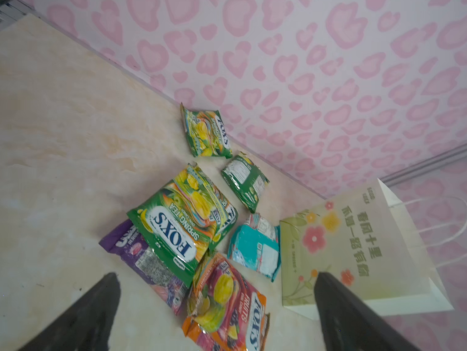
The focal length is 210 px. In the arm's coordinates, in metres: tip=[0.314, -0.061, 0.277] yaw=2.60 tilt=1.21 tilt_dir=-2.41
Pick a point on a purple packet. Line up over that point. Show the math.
Purple packet: at (124, 242)
Where the gripper would land: (84, 317)
Error right in the image: about 0.019 m
Error up in the image: about 0.084 m
Image right, in the arm's axes = (cos(yaw), sin(yaw)) = (cos(2.60), sin(2.60)) = (-0.857, 0.516)
Image up, in the arm's axes = (-sin(yaw), cos(yaw)) = (-0.516, -0.857)
Move = error right * image right + error up * image up = 0.019 * (-0.857, 0.516) + 0.084 * (-0.516, -0.857) = (-0.060, -0.062) m
Target = tip + move = (0.314, -0.061) + (-0.060, -0.062) = (0.254, -0.123) m
Length of the move = sqrt((-0.060)^2 + (-0.062)^2) = 0.086 m
Lined up to begin with (within 0.02 m)? 0.086 >= 0.02, so no
